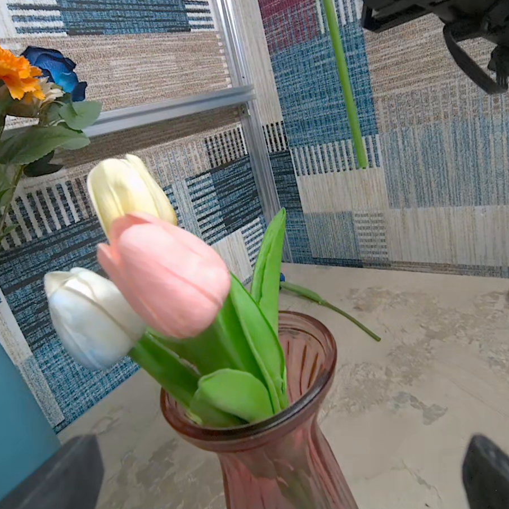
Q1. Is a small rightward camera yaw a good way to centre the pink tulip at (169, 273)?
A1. no

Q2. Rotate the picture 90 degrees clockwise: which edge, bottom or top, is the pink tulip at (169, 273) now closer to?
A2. top

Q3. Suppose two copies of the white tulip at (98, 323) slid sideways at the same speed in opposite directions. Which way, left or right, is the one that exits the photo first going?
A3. left

